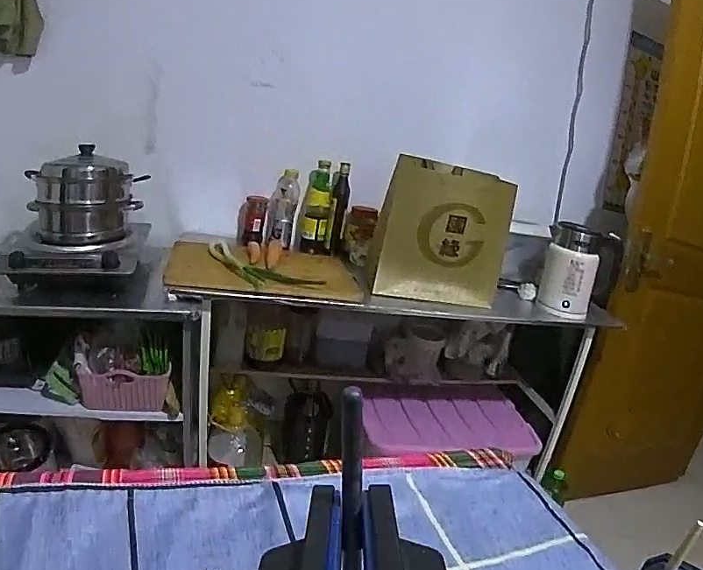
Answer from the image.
<question>What's the depth to the spot at pixel (506, 206)? Measure in m. Leave out the unit.</question>
<answer>1.20</answer>
<question>I'd like the distance from the camera to the spot at pixel (193, 439). Measure in m. Leave out the unit.</question>
<answer>1.22</answer>
<question>Any idea how far the spot at pixel (535, 223) is from the spot at pixel (49, 219)? Measure in m. Leave out the unit.</question>
<answer>1.46</answer>
